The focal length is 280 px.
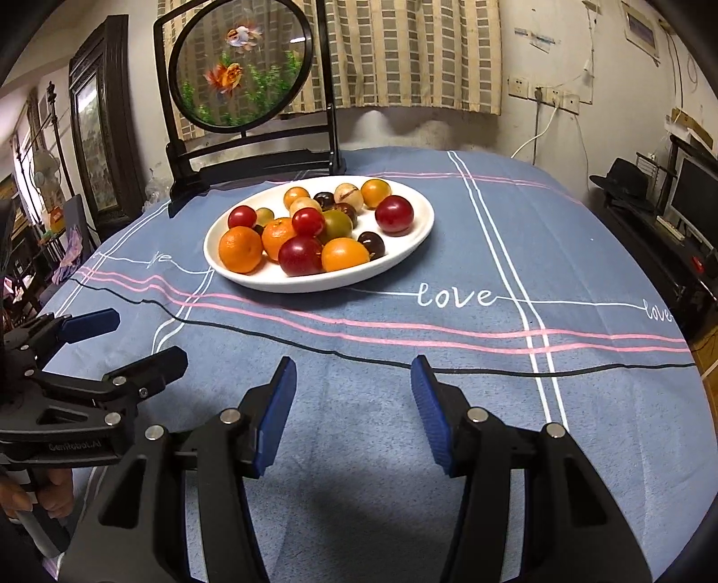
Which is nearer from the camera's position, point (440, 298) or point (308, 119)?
point (440, 298)

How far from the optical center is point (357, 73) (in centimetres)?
78.2

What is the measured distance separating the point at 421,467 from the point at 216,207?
0.468m

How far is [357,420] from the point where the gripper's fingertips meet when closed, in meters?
0.045

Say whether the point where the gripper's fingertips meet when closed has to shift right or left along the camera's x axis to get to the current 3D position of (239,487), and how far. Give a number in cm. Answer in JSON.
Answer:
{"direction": "left", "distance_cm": 2.9}

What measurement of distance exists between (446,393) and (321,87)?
3.298ft

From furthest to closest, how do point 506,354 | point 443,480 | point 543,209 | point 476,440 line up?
point 543,209, point 506,354, point 443,480, point 476,440

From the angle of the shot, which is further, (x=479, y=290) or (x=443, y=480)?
(x=479, y=290)

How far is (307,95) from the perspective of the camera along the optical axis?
2.500ft

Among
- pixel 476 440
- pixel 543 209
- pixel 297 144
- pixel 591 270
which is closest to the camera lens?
pixel 476 440

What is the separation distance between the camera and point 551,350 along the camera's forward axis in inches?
6.22

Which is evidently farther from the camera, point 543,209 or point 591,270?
point 543,209

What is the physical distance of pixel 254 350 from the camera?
19.7 cm

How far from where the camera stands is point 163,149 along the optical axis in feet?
3.568

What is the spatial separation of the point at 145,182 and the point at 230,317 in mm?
1641

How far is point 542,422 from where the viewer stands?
0.413 feet

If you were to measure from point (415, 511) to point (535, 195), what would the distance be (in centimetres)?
43.4

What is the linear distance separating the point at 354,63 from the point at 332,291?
0.980 m

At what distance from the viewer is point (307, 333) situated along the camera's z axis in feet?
0.678

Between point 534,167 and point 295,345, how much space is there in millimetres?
613

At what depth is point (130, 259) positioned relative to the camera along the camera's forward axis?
33.2 centimetres

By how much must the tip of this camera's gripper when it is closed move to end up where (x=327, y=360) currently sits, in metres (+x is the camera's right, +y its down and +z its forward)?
(-0.020, 0.010, 0.056)

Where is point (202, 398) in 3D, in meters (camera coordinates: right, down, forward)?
(-0.110, 0.076, 0.165)

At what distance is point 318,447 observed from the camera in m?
0.140

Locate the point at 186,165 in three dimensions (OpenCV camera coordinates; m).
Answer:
(-0.367, -0.278, 0.473)

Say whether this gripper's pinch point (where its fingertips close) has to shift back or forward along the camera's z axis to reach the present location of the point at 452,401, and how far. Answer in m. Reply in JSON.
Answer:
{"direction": "back", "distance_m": 0.043}

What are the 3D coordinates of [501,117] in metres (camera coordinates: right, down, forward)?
(0.568, -0.681, 0.798)
